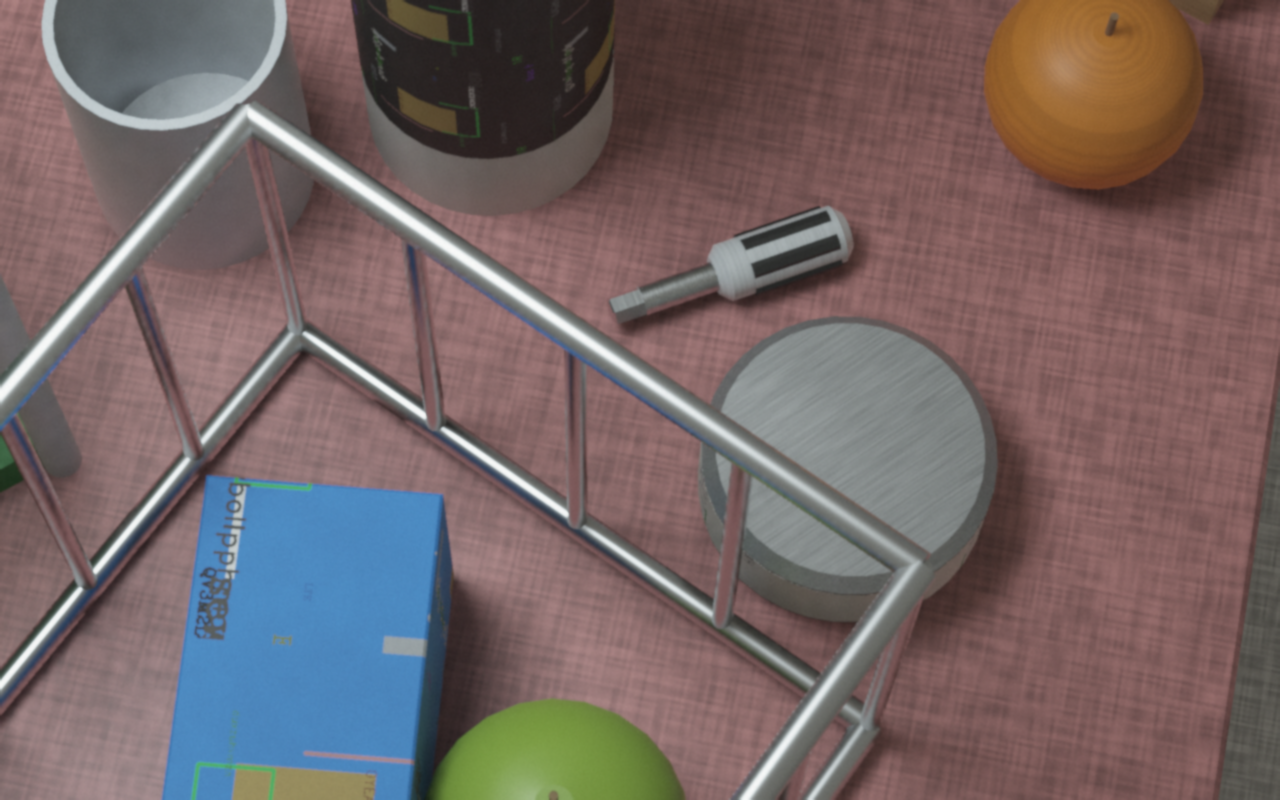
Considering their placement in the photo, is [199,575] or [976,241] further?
[976,241]

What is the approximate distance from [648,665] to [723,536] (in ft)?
0.292

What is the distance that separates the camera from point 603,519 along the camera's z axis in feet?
2.932

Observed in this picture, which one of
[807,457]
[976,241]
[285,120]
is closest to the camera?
[285,120]

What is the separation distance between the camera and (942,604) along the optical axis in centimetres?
88.6

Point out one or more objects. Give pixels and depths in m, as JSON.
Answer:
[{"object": "can", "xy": [862, 442], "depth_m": 0.866}]

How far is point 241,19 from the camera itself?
0.900 m

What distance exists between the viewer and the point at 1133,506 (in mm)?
898

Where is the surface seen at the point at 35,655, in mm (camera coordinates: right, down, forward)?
(-172, 73, 866)

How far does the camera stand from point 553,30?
2.726 feet

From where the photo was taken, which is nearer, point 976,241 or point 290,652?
point 290,652

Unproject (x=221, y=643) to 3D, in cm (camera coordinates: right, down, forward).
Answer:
(-11.1, 6.4, 80.4)

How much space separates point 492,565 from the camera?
88.8 cm

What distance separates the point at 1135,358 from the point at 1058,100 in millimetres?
84

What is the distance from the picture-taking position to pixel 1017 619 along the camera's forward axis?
88.5cm

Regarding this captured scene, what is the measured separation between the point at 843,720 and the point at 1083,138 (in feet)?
0.605

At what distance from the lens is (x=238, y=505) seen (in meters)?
0.818

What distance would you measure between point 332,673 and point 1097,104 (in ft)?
0.916
